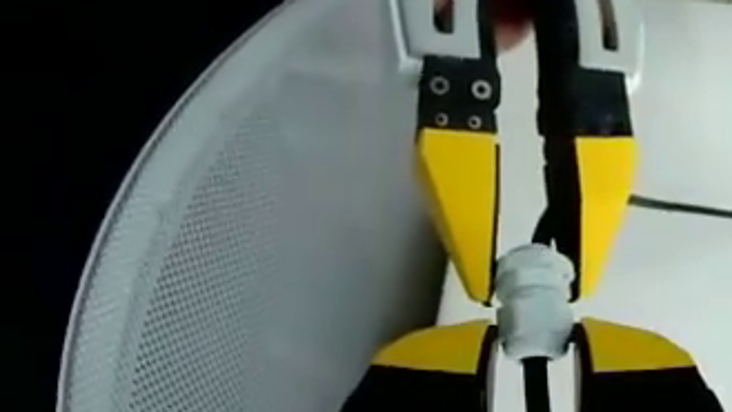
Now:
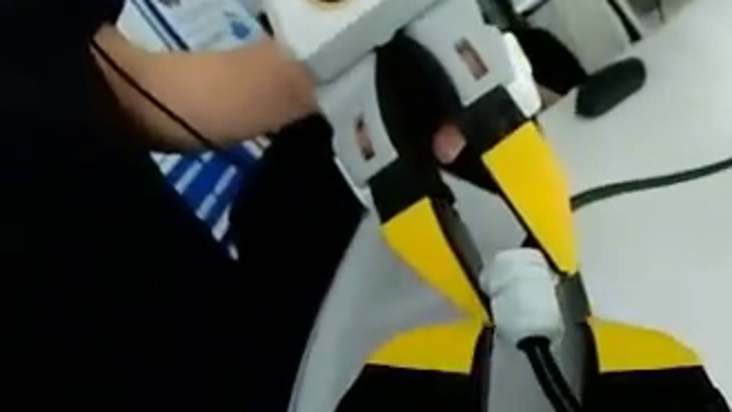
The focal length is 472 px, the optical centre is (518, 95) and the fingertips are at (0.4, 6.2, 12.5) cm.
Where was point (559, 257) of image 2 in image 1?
[588, 278]
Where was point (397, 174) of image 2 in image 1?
[466, 77]
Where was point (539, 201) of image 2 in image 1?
[602, 220]
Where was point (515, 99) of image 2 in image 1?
[628, 97]
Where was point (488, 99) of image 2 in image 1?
[605, 77]
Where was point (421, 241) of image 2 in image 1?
[460, 176]
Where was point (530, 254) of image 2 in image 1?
[566, 264]
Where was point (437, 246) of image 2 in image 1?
[480, 200]
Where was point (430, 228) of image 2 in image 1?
[484, 177]
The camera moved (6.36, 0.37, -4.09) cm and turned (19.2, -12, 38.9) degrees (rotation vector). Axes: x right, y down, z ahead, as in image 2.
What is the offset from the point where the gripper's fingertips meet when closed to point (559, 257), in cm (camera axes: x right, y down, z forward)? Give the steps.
Match in image 1: (588, 278)
Lens distortion: small
Corrected for the turn = (588, 278) rotated by (-19.2, 12, -38.9) degrees = (906, 353)
Disparity in x = 906 - 559 = 347 px
Pixels from centre = 906 - 518 = 388 px
Depth = (focal length * move right - pixels from centre * move ahead) / disparity = (472 * 6.36 - 388 * (-4.09)) / 347 = (3001.92 - (-1586.92)) / 347 = 4588.84 / 347 = 13.2 cm
Right of the camera ~ 1.2 cm
Down from the camera ~ 4.7 cm
From the fingertips = (right, down, depth) - fingertips = (1.2, 4.7, 13.2) - (0.4, 6.2, 12.5) = (0.8, -1.5, 0.7) cm
Is that point where the fingertips would close? maybe
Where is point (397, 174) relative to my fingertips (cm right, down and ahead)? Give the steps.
Match in image 1: (466, 77)
Lens distortion: small
Corrected for the turn = (466, 77) rotated by (-19.2, 12, -38.9) degrees = (613, 233)
Disparity in x = 613 - 397 = 216 px
Pixels from centre = 613 - 518 = 95 px
Depth = (focal length * move right - pixels from centre * move ahead) / disparity = (472 * 6.36 - 95 * (-4.09)) / 216 = (3001.92 - (-388.55)) / 216 = 3390.47 / 216 = 15.7 cm
Right of the camera ~ -4.2 cm
Down from the camera ~ 2.7 cm
From the fingertips = (right, down, depth) - fingertips = (-4.2, 2.7, 15.7) - (0.4, 6.2, 12.5) = (-4.6, -3.5, 3.2) cm
Is that point where the fingertips would close? no
